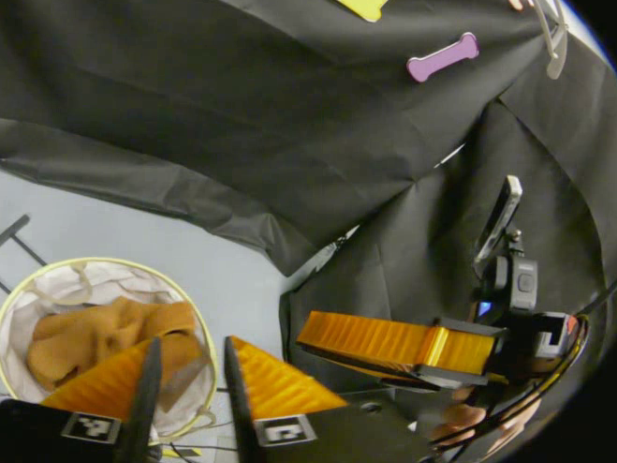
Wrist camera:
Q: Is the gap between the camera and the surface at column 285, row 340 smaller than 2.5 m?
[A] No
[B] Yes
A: B
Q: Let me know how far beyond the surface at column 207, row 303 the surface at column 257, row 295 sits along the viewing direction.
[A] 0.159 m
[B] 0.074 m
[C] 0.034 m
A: A
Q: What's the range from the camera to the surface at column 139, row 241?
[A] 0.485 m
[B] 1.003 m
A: B
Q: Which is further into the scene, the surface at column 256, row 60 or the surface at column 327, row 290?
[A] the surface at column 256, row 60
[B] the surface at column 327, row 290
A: B
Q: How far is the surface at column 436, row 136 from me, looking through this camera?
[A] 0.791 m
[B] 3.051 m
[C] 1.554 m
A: A
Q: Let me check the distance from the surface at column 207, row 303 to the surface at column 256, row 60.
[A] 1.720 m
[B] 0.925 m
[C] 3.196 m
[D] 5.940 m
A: B
